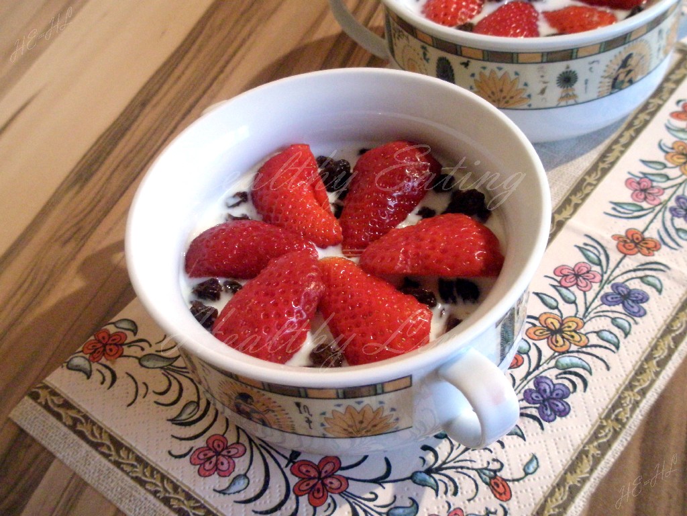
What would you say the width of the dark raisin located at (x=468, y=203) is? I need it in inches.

0.3 inches.

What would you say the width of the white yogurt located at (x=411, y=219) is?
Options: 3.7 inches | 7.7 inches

3.7 inches

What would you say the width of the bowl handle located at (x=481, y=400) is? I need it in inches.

0.7 inches.

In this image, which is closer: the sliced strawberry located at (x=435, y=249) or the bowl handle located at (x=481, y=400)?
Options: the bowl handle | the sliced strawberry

the bowl handle

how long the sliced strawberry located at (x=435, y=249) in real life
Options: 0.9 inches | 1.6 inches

1.6 inches

